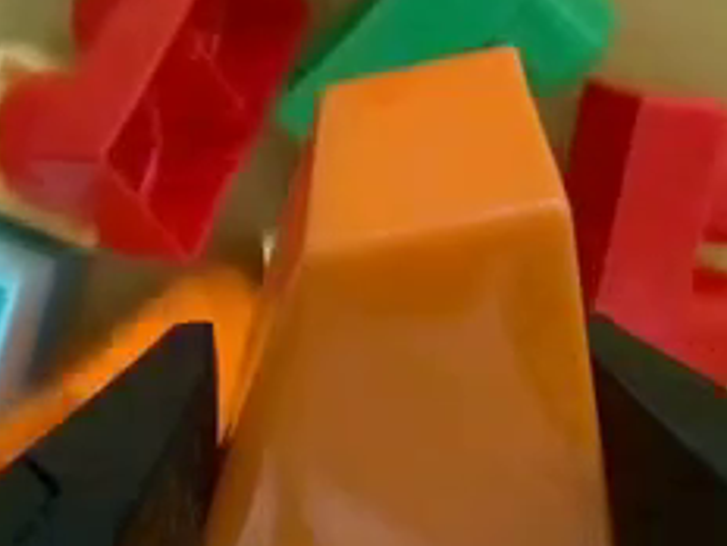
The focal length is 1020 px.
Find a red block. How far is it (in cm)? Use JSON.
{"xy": [130, 130], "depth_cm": 17.4}
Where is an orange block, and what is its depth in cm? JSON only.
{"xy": [408, 519], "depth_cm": 8.9}
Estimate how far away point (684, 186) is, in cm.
18.9
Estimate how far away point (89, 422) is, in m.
0.08
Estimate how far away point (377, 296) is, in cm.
8.2
